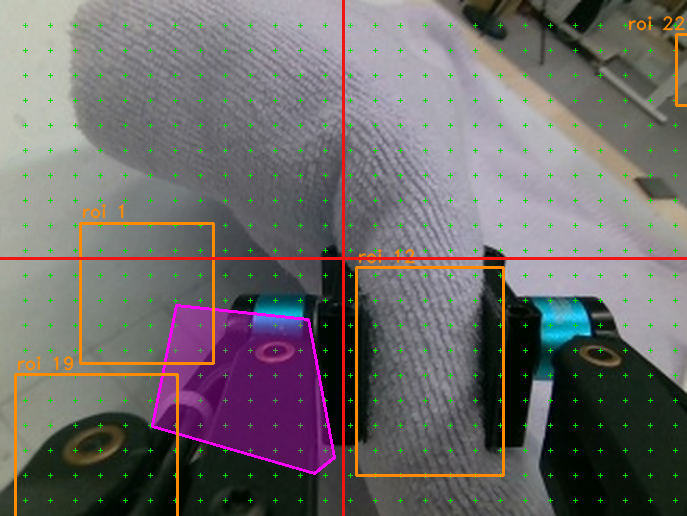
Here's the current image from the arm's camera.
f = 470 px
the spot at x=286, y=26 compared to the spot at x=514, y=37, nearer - the spot at x=286, y=26
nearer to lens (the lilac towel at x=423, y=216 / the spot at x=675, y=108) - the lilac towel at x=423, y=216
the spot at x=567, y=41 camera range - 2.78 metres
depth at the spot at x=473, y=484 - 0.08 metres
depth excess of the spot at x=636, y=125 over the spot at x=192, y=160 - 2.29 metres
